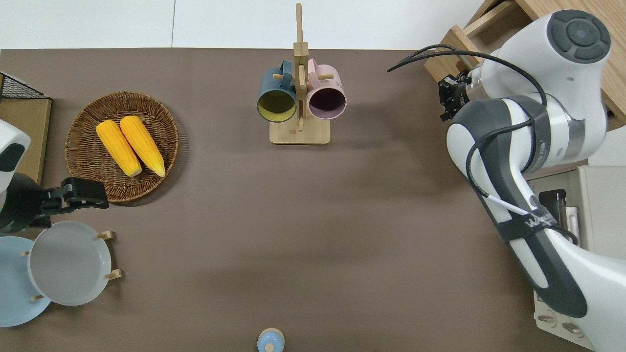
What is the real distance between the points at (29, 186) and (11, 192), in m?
0.030
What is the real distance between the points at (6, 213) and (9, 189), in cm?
2.6
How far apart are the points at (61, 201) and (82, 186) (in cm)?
3.1
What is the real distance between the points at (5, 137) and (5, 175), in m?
0.039
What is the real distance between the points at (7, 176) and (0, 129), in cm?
4.8
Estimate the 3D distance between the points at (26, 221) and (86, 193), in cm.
6.8
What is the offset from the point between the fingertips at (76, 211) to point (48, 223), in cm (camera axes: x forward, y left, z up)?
-0.6, 3.8, -1.7
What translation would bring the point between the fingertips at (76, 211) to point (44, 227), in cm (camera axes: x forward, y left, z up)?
-1.5, 3.7, -2.2
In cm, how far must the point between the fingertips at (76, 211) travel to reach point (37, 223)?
4.8
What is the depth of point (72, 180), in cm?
42.9
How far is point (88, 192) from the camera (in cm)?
44.6
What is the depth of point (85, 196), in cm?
43.8
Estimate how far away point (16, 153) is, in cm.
34.9
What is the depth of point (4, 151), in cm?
33.7
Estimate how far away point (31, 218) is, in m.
0.397
